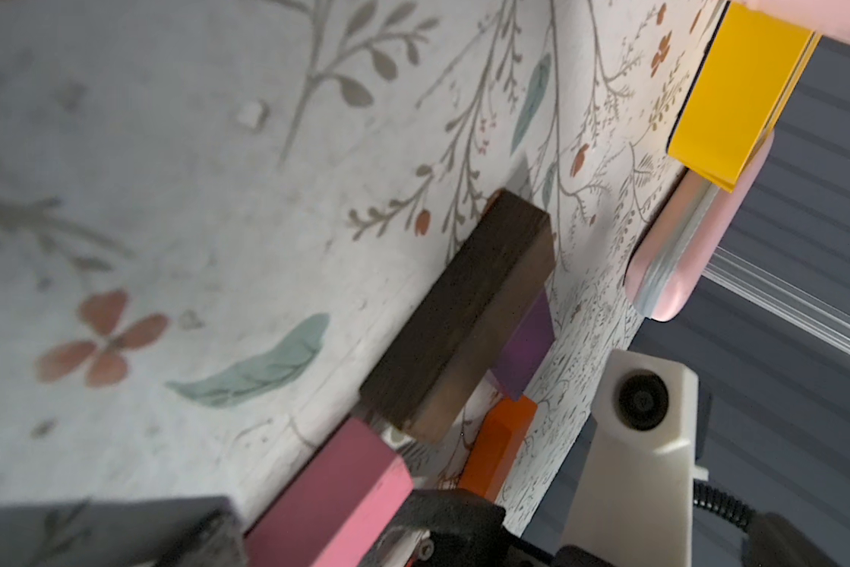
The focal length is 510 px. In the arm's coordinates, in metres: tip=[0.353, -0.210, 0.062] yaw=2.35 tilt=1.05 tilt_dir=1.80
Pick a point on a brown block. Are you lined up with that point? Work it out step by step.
Brown block: at (419, 384)
Going straight down, the gripper lands at: (329, 407)
Error right in the image ~ 0.015 m
Error up in the image ~ -0.002 m
Image right, in the arm's axes = (cos(yaw), sin(yaw)) = (cos(2.35), sin(2.35)) = (-0.703, 0.711)
Image up, in the arm's axes = (-sin(yaw), cos(yaw)) = (-0.711, -0.703)
Move = error right * image right + error up * image up = 0.015 * (-0.703, 0.711) + (-0.002) * (-0.711, -0.703) = (-0.009, 0.012) m
Target = tip + move = (0.353, -0.210) + (-0.009, 0.012) = (0.344, -0.198) m
Distance to move = sqrt((-0.009)**2 + 0.012**2) = 0.015 m
Lined up (within 0.02 m)? 0.015 < 0.02, so yes
